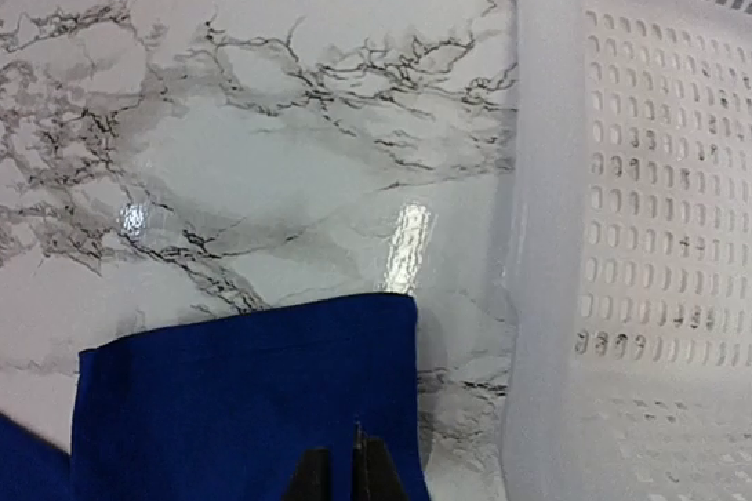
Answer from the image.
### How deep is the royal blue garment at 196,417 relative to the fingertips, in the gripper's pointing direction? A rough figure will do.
Close to 9 cm.

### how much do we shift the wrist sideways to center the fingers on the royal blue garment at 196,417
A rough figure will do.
About 6 cm left.

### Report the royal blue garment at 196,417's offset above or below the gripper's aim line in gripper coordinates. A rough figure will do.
Go 9 cm down.

